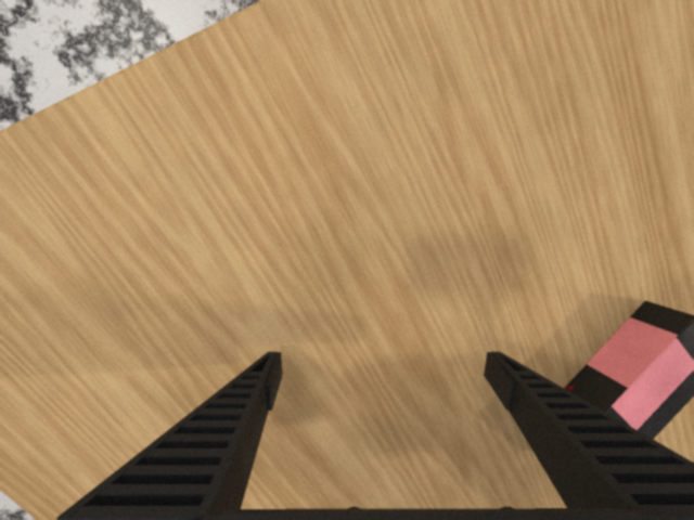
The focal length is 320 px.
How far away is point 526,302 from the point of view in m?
0.197

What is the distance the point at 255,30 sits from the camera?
13.7 centimetres

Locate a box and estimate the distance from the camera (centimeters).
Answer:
(642, 369), 19.1 centimeters

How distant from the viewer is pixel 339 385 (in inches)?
7.19

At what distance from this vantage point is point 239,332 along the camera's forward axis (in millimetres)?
164

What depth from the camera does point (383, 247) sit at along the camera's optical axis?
6.70 inches

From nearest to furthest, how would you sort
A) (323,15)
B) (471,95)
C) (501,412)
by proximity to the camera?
(323,15)
(471,95)
(501,412)

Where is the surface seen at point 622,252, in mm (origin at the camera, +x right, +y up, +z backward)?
(175, 4, -203)

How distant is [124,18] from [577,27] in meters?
0.826

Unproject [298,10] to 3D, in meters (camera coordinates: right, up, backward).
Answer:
(-0.021, 0.109, -0.139)

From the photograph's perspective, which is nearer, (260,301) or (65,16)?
(260,301)

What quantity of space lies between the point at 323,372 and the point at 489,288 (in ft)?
0.355

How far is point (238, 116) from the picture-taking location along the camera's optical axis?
0.143 metres

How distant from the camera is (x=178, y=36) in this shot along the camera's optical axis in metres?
0.667

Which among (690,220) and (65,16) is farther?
(65,16)

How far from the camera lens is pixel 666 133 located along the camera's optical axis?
19.1cm

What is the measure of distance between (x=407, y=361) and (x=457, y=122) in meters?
0.134

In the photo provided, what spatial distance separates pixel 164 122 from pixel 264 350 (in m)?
0.117
